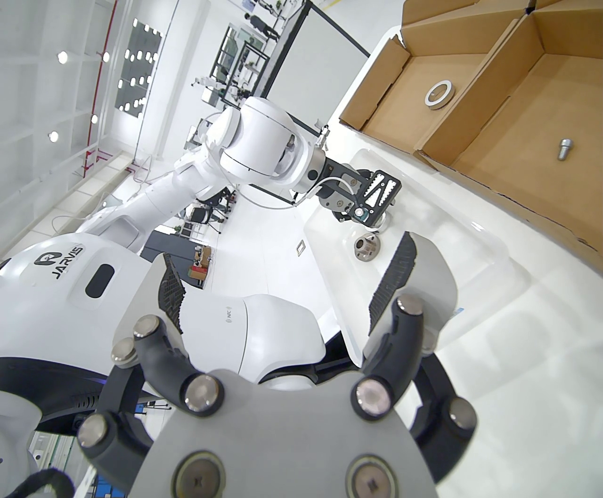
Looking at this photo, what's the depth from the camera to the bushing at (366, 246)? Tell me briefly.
The depth is 41.4 cm.
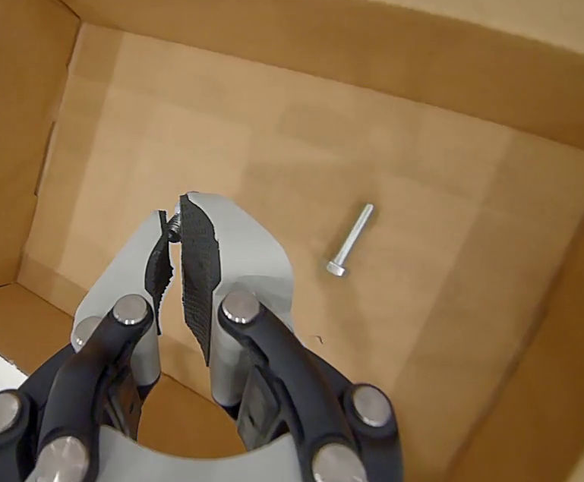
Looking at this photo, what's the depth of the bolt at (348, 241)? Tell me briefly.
The depth is 19.8 cm.
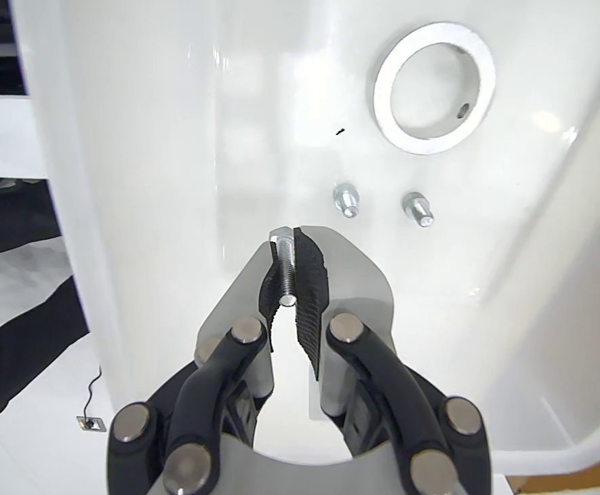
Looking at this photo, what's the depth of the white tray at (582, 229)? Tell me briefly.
The depth is 17.7 cm.
